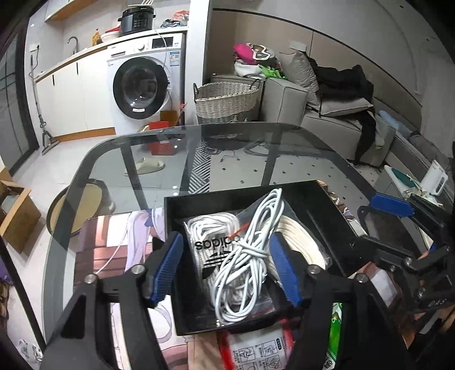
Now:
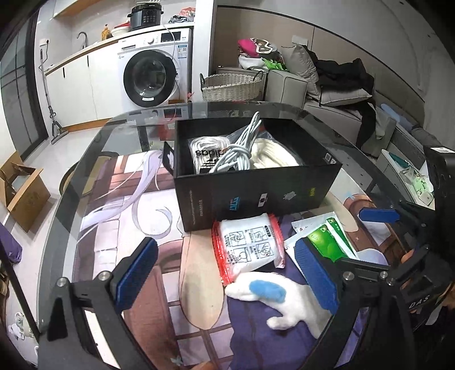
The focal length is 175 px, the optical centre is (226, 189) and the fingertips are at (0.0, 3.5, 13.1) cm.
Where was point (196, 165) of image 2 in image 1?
[196, 263]
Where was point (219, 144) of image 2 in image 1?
[225, 227]
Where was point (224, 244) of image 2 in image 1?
[233, 359]
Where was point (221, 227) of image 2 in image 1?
[229, 342]
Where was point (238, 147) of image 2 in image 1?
[252, 250]
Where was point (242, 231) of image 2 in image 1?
[252, 347]
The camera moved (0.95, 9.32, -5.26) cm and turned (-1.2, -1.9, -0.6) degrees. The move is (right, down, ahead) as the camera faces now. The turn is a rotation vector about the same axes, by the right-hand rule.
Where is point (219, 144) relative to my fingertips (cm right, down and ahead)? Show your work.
Same point in image 1: (225, 227)
Lens distortion: small
With the camera's turn undone = (225, 227) rotated by (1.2, 1.9, 0.6) degrees = (230, 223)
Shift in y = 223 - 144 = 79 px
Pixels from centre = 223 - 189 = 34 px
Depth = (focal length × move down - pixels from centre × move ahead) / shift = (175 × 9.32 - 34 × (-5.26)) / 79 = (1631 - (-178.84)) / 79 = 1809.84 / 79 = 22.9 cm
Right of the camera = (x - centre x) × depth / focal length = (219 - 226) × 22.9 / 175 = -0.9 cm
Down from the camera = (y - centre y) × depth / focal length = (144 - 189) × 22.9 / 175 = -5.9 cm
Offset = (right, down, depth) - fingertips = (-0.9, -5.9, 22.9) - (0.0, 3.5, 13.1) = (-0.9, -9.4, 9.8) cm
If I closed now, would that point be between the fingertips? no
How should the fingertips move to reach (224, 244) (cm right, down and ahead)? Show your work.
Same point in image 1: (233, 359)
Lens distortion: too large to triangulate
Depth by eye ≈ 14.8 cm
Right of the camera ≈ -0.2 cm
Down from the camera ≈ 4.9 cm
Offset = (right, down, depth) - fingertips = (-0.2, 4.9, 14.8) - (0.0, 3.5, 13.1) = (-0.2, 1.4, 1.7) cm
If I closed now, would that point be between the fingertips? maybe
